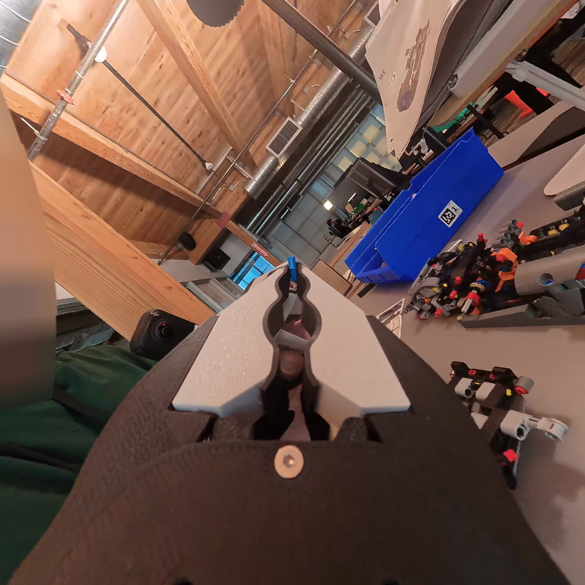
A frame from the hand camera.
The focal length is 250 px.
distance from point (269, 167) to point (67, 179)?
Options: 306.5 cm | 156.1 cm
306.5 cm

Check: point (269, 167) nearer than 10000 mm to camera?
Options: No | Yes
Yes

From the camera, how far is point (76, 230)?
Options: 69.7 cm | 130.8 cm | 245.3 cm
69.7 cm

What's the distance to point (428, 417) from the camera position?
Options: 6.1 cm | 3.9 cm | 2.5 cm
6.1 cm

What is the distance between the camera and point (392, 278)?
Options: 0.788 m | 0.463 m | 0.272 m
0.463 m

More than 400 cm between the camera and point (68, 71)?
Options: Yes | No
No

